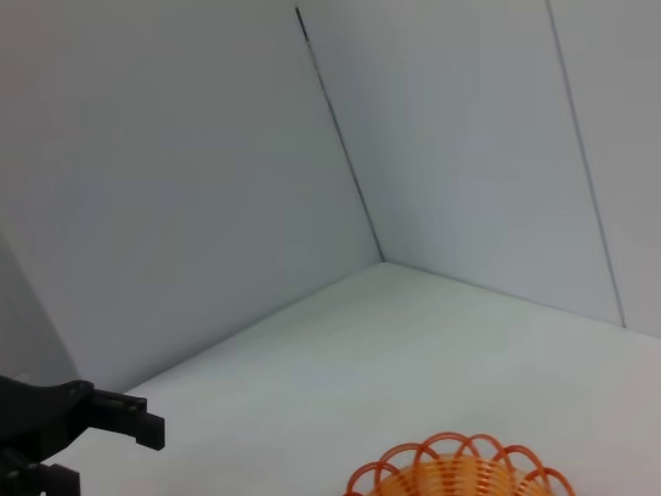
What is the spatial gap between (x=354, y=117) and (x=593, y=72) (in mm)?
369

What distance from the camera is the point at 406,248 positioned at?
878 millimetres

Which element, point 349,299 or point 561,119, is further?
point 349,299

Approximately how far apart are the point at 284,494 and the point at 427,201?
1.177ft

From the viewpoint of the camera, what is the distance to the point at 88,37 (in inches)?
30.31

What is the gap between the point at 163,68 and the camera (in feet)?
2.636

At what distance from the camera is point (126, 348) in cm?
84.5

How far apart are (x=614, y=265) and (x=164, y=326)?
0.505 m

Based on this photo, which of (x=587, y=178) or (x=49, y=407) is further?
(x=587, y=178)

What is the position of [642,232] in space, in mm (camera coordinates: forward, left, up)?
(536, -224, 11)

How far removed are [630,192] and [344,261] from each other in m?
0.448

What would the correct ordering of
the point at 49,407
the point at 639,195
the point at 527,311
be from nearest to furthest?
the point at 49,407 < the point at 639,195 < the point at 527,311

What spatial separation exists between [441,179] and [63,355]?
0.464 meters

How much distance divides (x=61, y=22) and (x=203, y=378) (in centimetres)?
39.9

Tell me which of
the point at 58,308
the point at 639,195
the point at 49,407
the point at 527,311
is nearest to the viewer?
the point at 49,407

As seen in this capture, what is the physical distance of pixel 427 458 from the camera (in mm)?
501

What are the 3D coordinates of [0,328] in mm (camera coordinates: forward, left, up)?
(1086, 487, -120)

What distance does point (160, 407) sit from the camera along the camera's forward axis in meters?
0.771

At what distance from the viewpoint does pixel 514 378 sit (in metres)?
0.586

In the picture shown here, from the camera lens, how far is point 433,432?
0.557 meters

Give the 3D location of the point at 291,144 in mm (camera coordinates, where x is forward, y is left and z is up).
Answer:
(873, 47, 123)

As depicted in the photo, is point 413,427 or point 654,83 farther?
point 413,427

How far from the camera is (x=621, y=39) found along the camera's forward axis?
47.8cm
